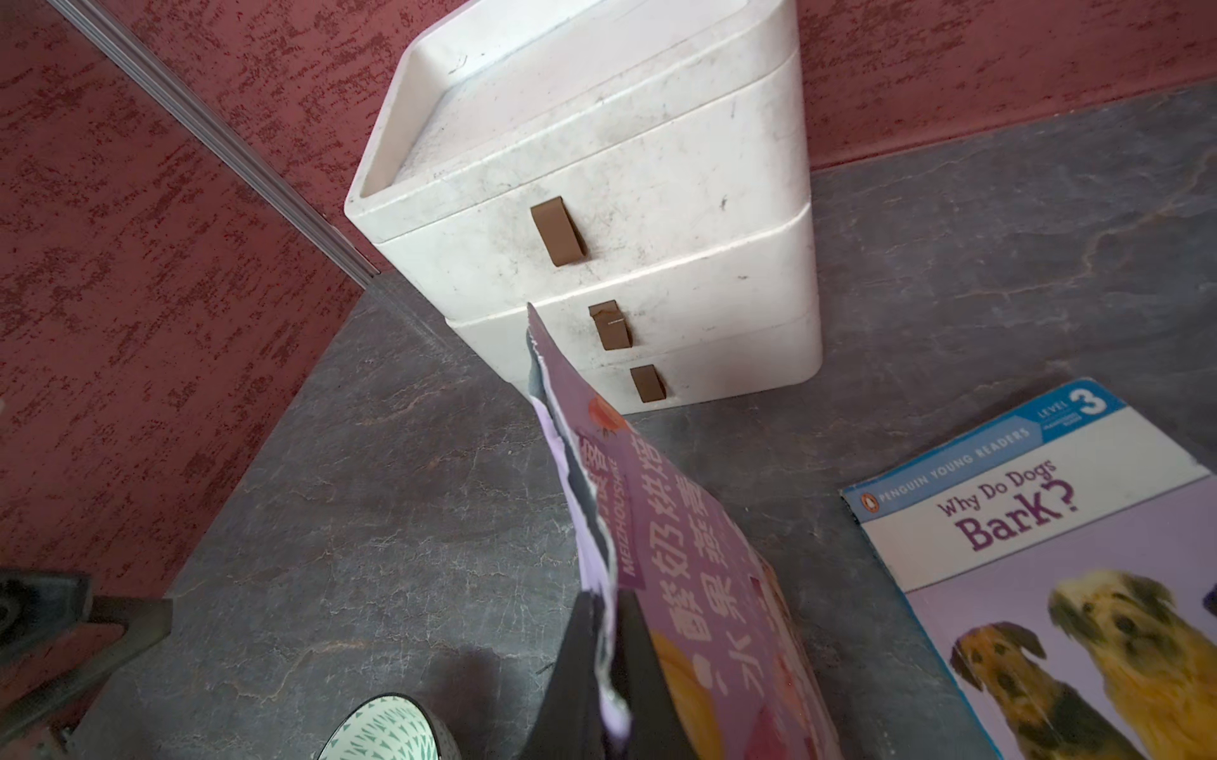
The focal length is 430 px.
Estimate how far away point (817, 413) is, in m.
0.33
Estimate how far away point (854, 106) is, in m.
0.44
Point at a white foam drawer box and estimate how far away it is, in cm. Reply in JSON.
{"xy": [580, 172], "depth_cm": 22.4}
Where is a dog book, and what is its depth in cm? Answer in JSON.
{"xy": [1041, 534], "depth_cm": 23.2}
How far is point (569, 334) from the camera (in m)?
0.32
